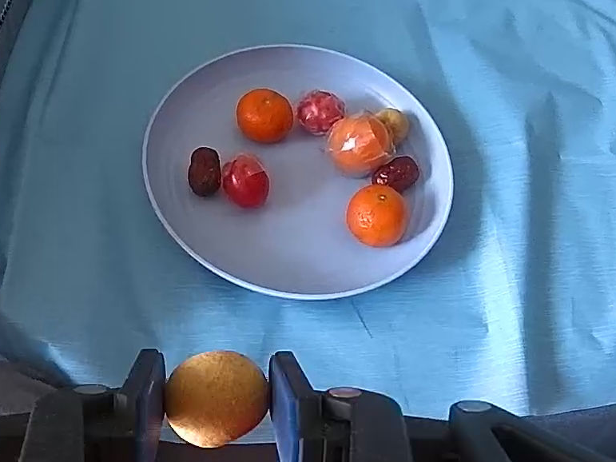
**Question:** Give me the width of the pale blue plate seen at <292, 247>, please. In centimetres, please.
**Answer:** Just about 19.9 centimetres.

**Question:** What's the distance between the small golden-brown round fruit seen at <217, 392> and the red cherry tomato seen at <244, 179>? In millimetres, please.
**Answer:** Looks like 234 millimetres.

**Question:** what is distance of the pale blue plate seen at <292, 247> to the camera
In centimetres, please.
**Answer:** 35.9 centimetres, roughly.

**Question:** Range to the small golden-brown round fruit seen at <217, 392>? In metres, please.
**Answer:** Its depth is about 0.132 metres.

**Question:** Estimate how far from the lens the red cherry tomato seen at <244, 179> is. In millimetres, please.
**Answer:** 357 millimetres from the camera.

